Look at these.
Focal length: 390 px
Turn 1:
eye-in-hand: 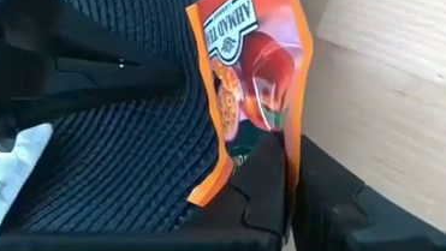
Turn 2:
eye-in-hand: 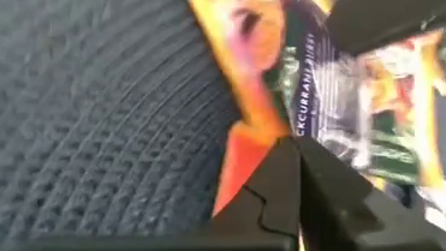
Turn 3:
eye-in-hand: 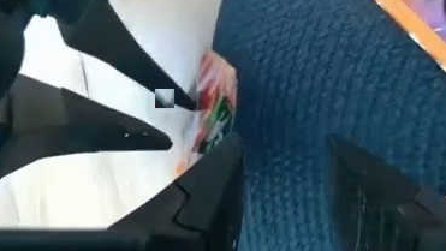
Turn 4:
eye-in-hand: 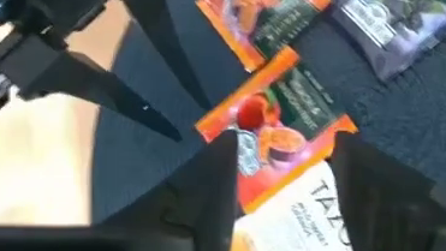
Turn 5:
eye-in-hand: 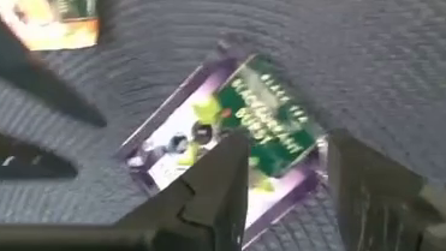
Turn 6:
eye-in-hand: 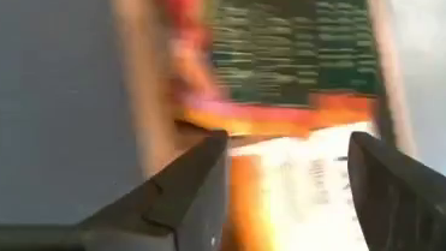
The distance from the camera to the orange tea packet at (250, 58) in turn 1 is five inches.
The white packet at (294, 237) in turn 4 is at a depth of eight inches.
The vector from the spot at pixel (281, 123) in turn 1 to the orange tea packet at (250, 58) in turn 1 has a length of one inch.
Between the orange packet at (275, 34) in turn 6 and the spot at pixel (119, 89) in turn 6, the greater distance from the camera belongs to the spot at pixel (119, 89) in turn 6.
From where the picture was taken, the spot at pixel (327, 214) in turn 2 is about three inches away.
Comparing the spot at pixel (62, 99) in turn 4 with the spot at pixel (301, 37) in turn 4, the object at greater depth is the spot at pixel (62, 99) in turn 4.
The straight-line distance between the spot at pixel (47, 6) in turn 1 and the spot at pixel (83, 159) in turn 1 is three inches.
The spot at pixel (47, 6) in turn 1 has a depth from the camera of six inches.
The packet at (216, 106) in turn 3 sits seven inches from the camera.
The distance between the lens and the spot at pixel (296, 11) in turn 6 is five inches.
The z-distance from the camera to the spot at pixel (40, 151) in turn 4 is twelve inches.
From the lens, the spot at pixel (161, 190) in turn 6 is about three inches away.
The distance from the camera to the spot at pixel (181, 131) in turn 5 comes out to six inches.
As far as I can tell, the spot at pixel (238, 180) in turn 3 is three inches from the camera.
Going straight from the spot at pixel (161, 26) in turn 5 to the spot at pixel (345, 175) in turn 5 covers four inches.
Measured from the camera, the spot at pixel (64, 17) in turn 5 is seven inches away.
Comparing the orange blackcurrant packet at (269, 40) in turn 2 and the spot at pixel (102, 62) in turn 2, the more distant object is the orange blackcurrant packet at (269, 40) in turn 2.
